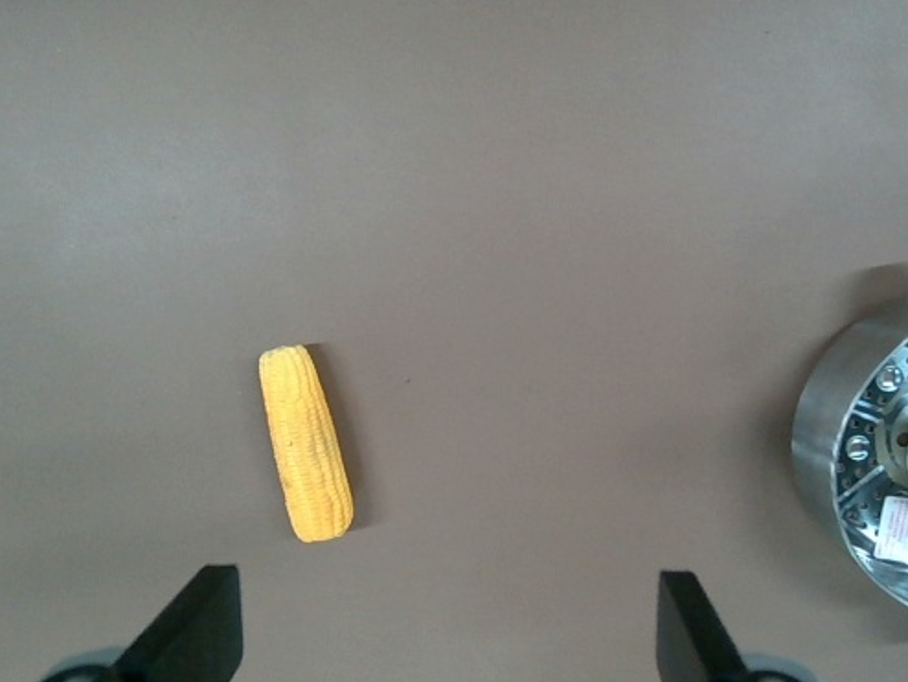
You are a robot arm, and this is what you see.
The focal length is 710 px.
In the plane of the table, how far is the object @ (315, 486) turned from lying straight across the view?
79 deg
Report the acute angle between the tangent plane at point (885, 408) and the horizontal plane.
2 deg
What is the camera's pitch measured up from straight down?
10 deg
